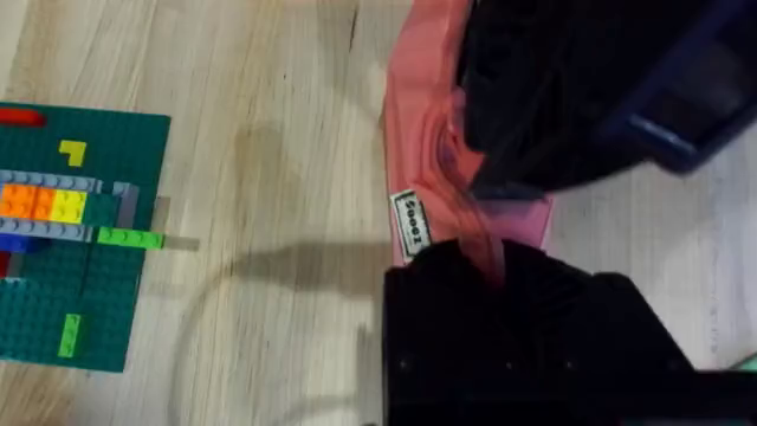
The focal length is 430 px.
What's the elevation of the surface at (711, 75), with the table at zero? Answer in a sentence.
It's 18.7 cm up.
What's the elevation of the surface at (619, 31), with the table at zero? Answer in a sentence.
It's 18.5 cm up.
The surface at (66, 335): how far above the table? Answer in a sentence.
Its height is 1.5 cm.
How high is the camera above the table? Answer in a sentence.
The camera is at 26.2 cm.
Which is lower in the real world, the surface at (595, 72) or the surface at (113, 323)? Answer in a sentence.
It's the surface at (113, 323).
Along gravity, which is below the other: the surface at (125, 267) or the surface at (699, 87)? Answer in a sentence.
It's the surface at (125, 267).
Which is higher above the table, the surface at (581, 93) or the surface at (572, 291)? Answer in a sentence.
It's the surface at (581, 93).
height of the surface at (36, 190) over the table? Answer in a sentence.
It's 6.0 cm up.
